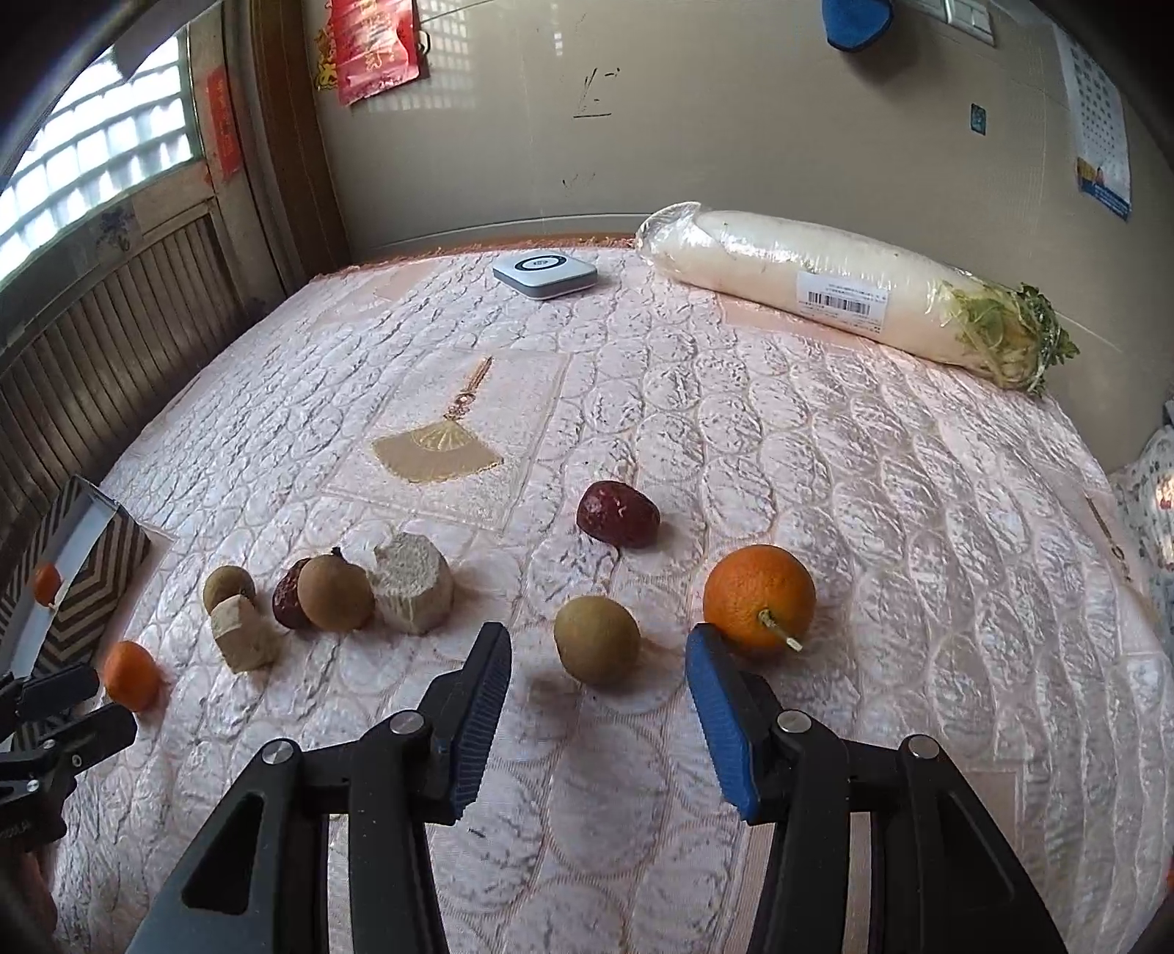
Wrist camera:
Side to side, the width of the brown fruit @ (617, 514) is about 3 cm.
Of the brown fruit @ (617, 514) and the white radish @ (894, 296), the one sitting further away is the white radish.
